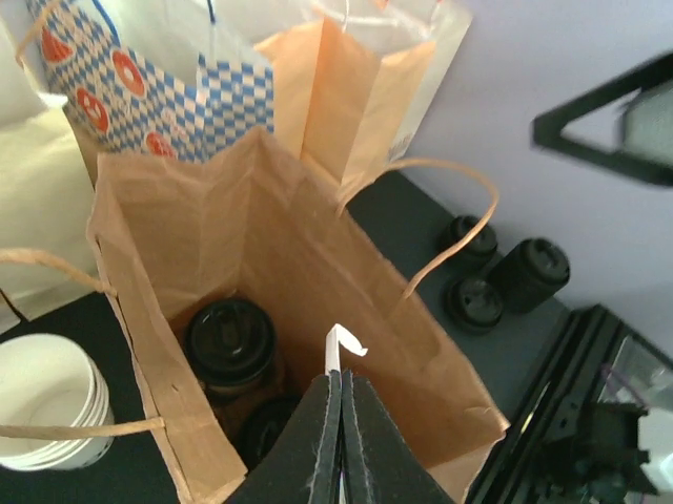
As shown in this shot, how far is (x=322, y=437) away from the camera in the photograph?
0.063m

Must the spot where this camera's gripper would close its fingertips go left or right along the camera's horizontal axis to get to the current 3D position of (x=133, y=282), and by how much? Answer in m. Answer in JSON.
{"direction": "left", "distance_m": 0.125}

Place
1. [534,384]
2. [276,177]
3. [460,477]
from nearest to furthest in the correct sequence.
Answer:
[460,477], [276,177], [534,384]

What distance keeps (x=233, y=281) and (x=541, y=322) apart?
489 millimetres

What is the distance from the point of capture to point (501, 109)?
646 mm

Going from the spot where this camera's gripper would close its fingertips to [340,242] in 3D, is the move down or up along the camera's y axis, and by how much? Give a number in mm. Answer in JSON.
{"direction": "up", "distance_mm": 42}

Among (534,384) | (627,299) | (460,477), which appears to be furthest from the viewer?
(627,299)

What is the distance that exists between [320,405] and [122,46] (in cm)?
40.9

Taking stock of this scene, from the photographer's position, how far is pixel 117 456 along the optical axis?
42.1cm

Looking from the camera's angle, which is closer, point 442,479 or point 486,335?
point 442,479

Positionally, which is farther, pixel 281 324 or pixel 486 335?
pixel 486 335

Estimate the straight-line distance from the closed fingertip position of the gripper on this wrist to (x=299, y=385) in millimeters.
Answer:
371

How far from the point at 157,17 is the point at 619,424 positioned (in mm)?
644

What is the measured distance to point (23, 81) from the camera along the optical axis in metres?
0.320

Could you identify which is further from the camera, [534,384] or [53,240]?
[534,384]

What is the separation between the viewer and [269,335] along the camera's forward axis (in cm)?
40.4

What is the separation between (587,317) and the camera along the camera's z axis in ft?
2.246

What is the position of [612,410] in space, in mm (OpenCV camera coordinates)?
(294, 166, 435)

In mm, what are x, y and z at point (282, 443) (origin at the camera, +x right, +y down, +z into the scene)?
(-8, 28, 62)

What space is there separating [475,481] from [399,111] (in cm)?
49.9

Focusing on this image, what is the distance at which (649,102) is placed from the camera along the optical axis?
0.128m

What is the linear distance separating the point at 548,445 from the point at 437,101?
0.551 meters

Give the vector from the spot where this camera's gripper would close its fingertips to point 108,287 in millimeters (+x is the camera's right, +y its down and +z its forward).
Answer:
(-118, -16, 115)

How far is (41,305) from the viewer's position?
1.517ft

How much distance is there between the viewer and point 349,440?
0.207ft

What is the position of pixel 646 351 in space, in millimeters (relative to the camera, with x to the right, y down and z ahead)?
(508, 159, 670)

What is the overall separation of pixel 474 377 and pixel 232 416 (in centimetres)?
28.3
